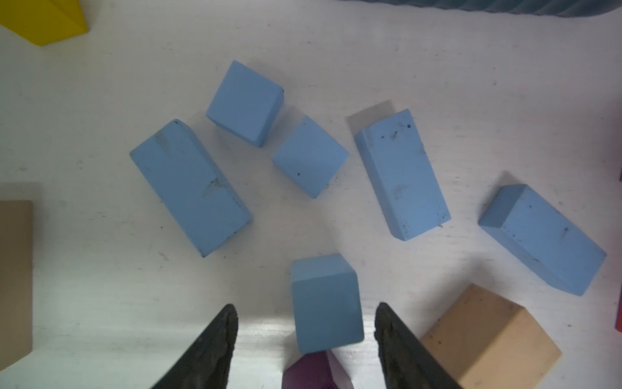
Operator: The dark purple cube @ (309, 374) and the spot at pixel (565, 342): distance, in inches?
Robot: around 6.3 inches
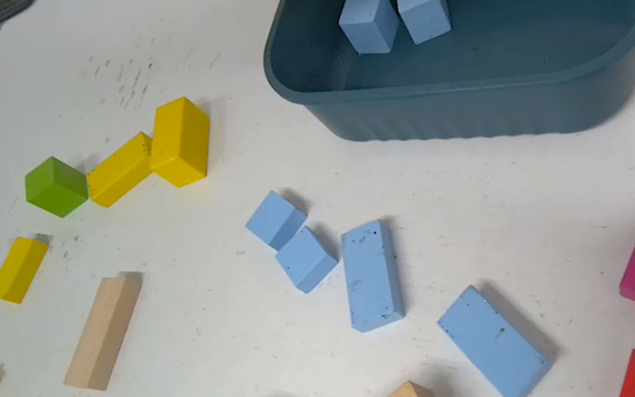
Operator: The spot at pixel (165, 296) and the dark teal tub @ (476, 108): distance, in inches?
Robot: around 10.4 inches
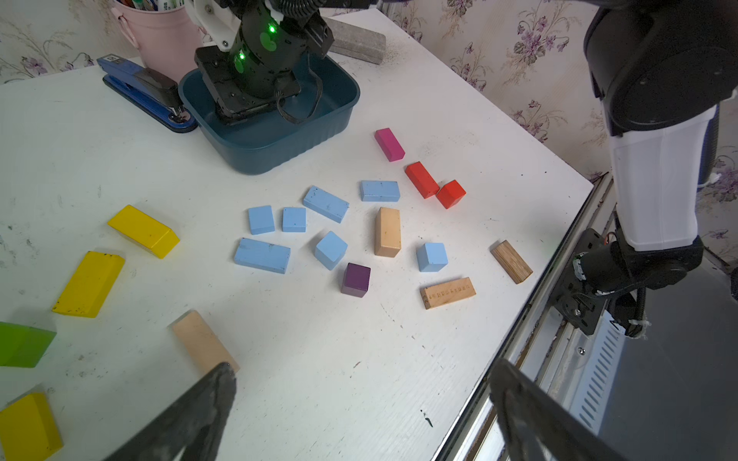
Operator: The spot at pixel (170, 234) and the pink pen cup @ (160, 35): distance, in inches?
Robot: around 10.2 inches
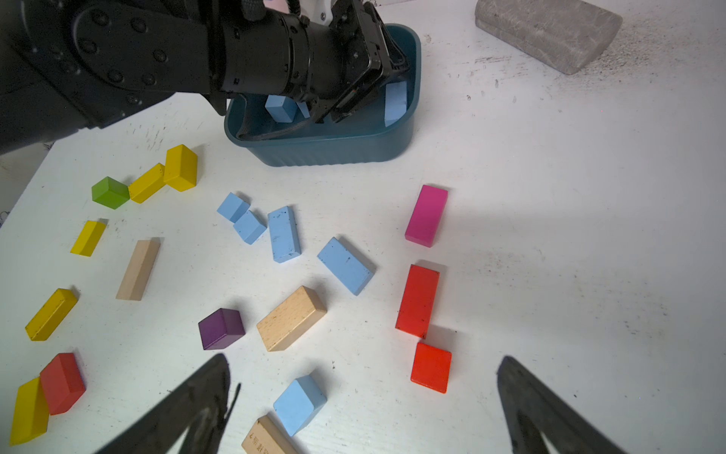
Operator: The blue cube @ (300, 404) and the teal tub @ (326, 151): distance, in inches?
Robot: around 9.6 inches
